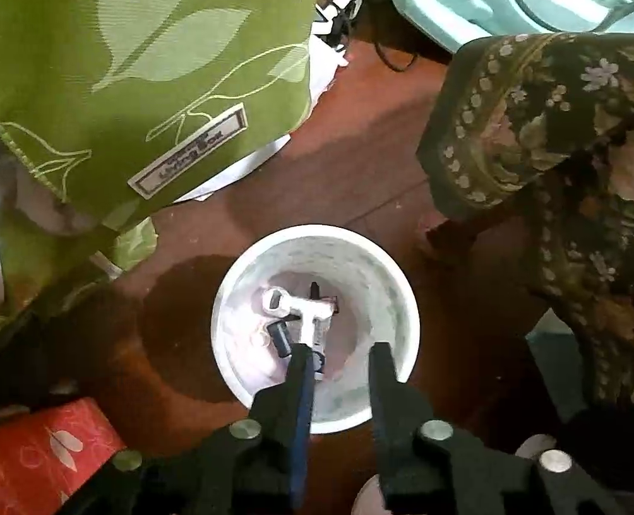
Q1. what is distance of the white round bin @ (393,307) to the camera
In mm, please. Roughly is fine.
A1. 368 mm

Q2. Check which of the green leaf-print bag @ (90,10) and the point at (363,59) is farther from the camera.
A2. the point at (363,59)

Q3. Can you see whether the point at (71,377) or the floral covered seat @ (627,206) is farther from the camera?
A3. the point at (71,377)

Q4. How far is the point at (358,101) from where the picture was taken, in mm? Roughly is fine.
A4. 601 mm

Q5. closer one? the point at (480,303) / the point at (156,33)
A5. the point at (156,33)

Q6. Please report the distance between the lens and the point at (593,76). In mm, please. Roughly is fine.
A6. 178 mm

